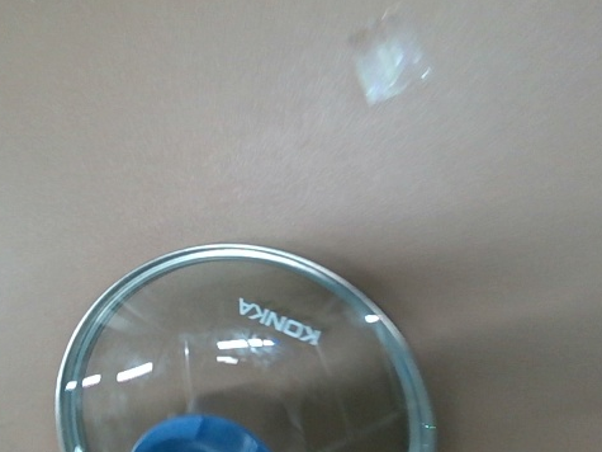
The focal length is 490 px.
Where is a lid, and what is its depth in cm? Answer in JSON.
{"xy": [221, 349], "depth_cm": 22.3}
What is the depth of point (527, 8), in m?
0.181
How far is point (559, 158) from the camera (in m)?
0.187
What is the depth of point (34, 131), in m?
0.225
